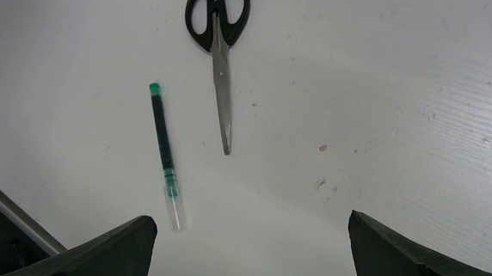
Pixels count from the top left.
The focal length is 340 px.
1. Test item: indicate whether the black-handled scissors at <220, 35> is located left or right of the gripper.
Left
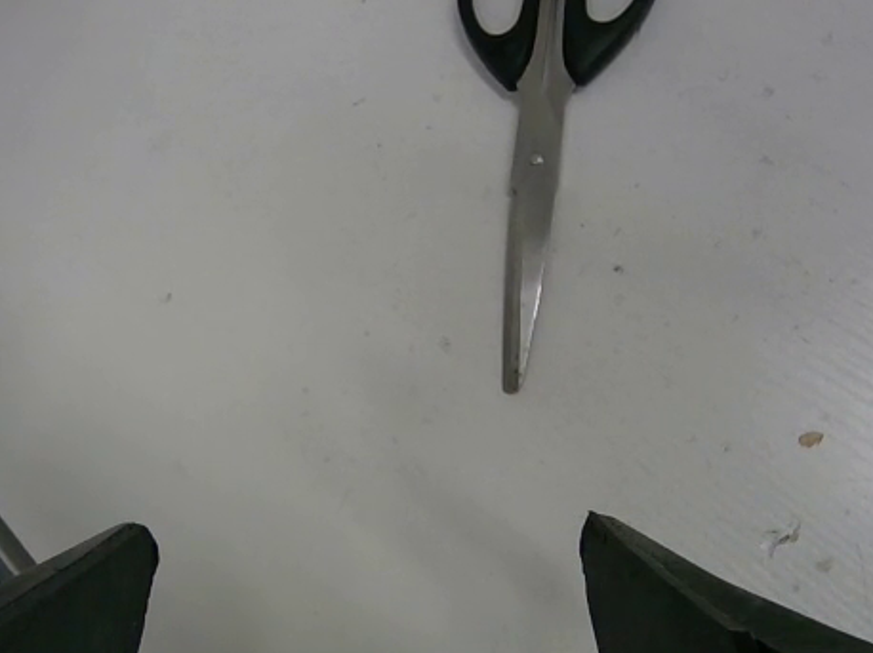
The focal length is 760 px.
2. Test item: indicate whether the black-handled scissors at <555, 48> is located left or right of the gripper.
Right
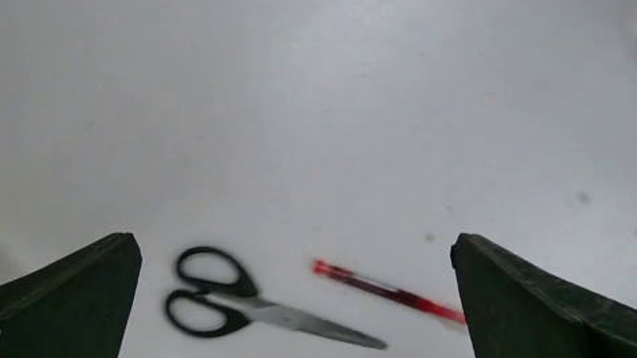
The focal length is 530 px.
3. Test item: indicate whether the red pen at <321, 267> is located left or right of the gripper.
Right
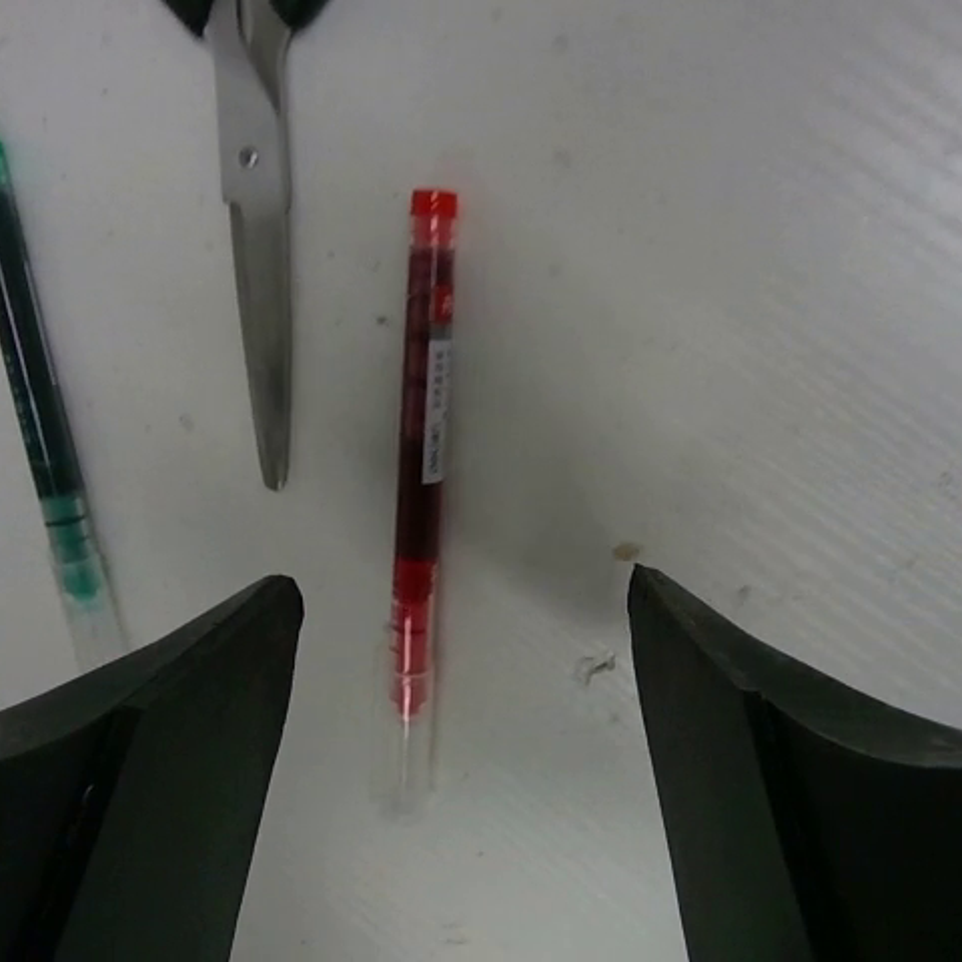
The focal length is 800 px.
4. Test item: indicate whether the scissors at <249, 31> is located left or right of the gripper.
Left
